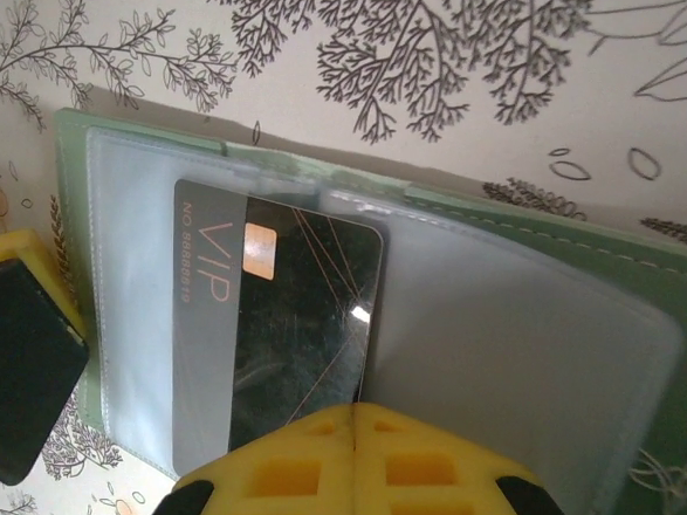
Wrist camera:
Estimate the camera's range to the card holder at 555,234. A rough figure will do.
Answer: 7 cm.
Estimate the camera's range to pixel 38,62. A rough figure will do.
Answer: 14 cm.
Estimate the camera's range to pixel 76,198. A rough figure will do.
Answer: 13 cm.
